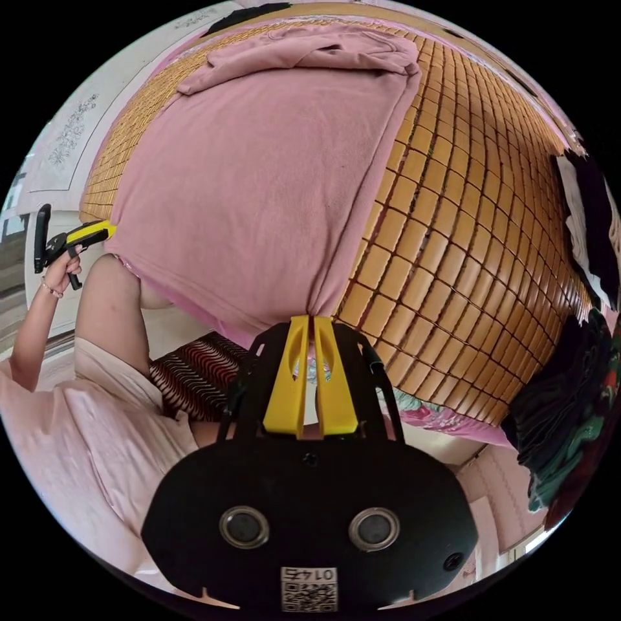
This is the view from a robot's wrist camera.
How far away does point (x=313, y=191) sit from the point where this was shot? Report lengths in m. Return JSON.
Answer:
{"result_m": 0.135}
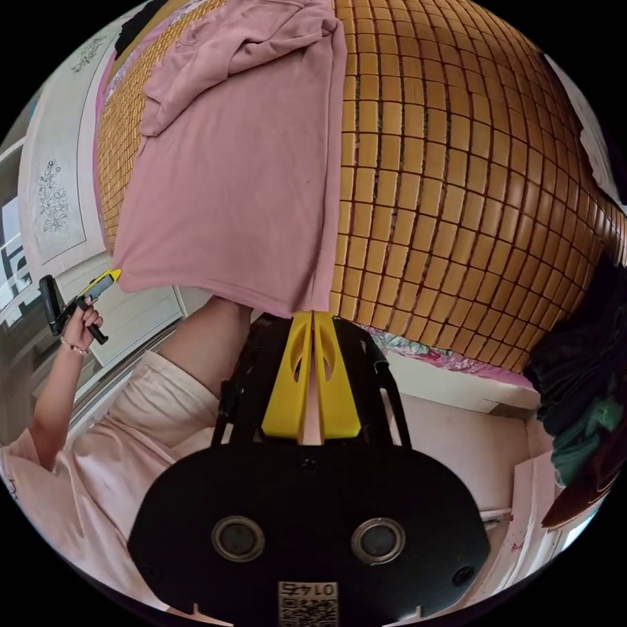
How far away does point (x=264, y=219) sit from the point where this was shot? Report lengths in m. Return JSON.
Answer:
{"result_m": 0.219}
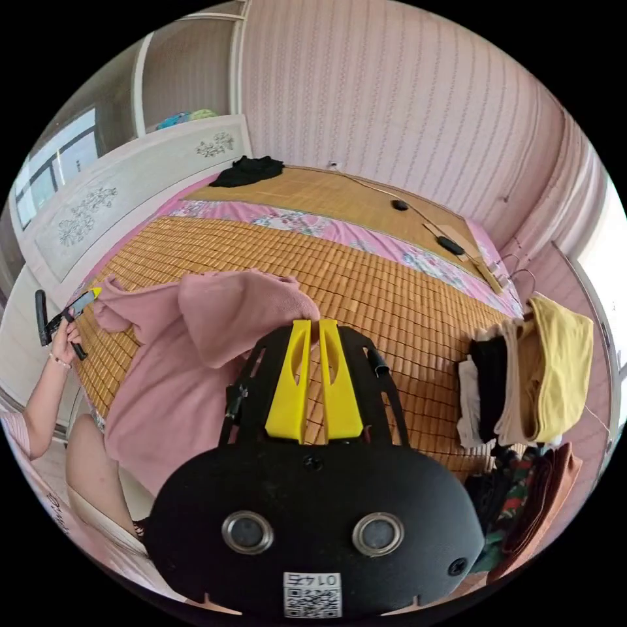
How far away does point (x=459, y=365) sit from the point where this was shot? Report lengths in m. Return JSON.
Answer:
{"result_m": 0.349}
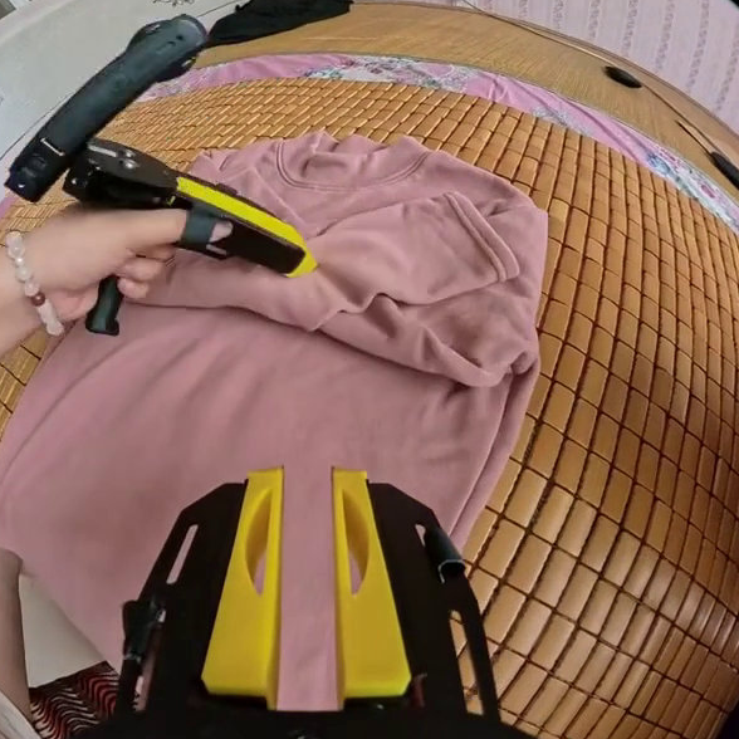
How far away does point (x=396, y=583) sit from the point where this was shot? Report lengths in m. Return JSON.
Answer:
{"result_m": 0.069}
